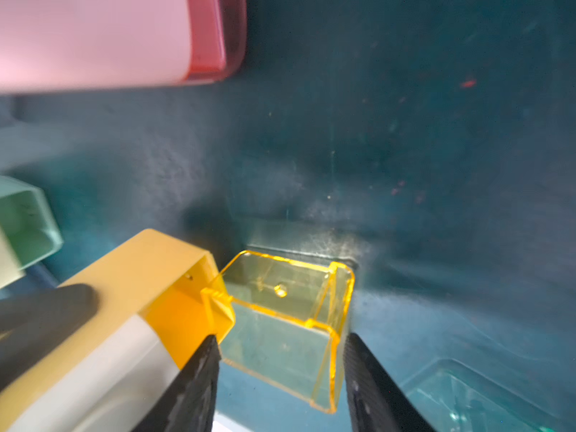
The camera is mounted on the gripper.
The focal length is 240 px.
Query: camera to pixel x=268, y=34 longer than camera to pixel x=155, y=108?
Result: No.
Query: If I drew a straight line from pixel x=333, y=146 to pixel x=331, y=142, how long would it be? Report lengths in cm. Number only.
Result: 0.2
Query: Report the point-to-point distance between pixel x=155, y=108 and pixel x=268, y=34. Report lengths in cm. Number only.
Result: 6.3
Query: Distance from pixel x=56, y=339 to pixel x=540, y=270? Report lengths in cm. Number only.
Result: 15.8
